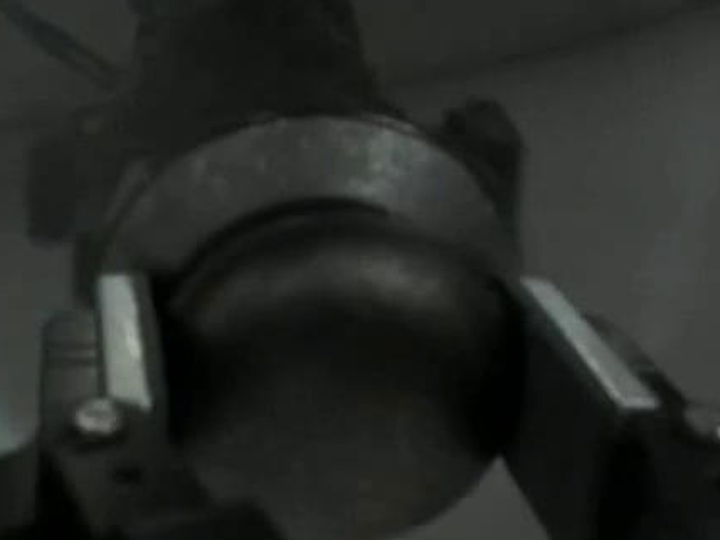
Of the spot at pixel (370, 52) and the spot at pixel (301, 222), the lower depth value goes to the spot at pixel (301, 222).
The depth of the spot at pixel (27, 243) is 18.4 centimetres.
Between the spot at pixel (32, 275) and the spot at pixel (396, 160), the object deeper in the scene is the spot at pixel (32, 275).
The depth of the spot at pixel (32, 283) is 18.7 centimetres.
In this image, the depth of the spot at pixel (184, 51) is roughly 17.7 centimetres.
A string stretched from the spot at pixel (396, 160) to the spot at pixel (370, 52) would measure 3.3 centimetres.
Straight-line distance, the spot at pixel (301, 222) to the spot at pixel (32, 283): 6.1 centimetres.
